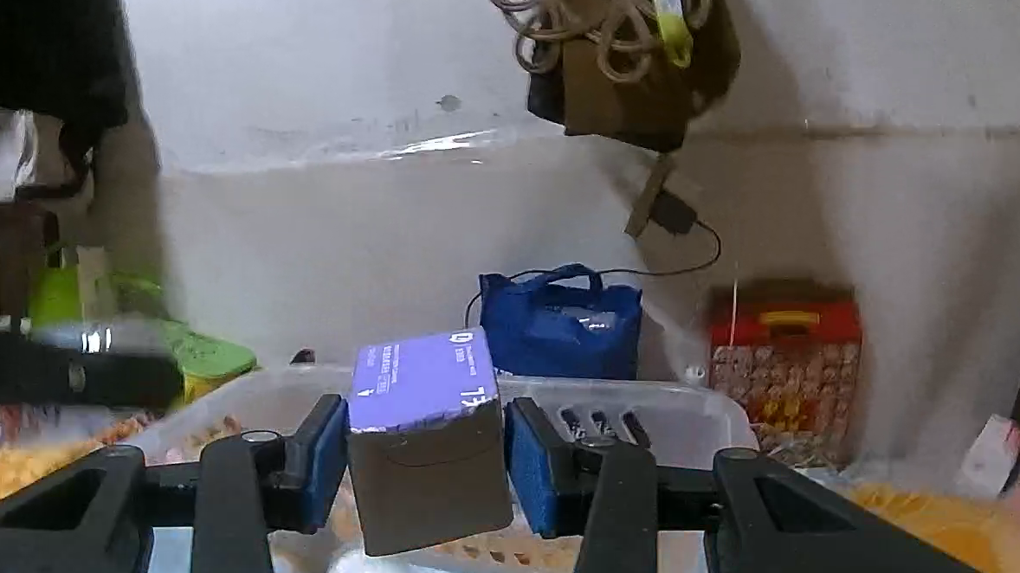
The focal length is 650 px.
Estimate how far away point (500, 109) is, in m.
1.026
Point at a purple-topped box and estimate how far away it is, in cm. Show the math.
Pixel: (427, 463)
Edges: (349, 454), (501, 429)
Size in pixels = √((501 − 349)² + (454 − 429)²) = 154 px
Physical size ≈ 3.2 cm
Distance from the camera = focal length × physical size / size in pixels = 650 × 3.2 / 154 = 13.5 cm
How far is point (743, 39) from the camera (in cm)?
88.5
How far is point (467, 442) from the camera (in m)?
0.127
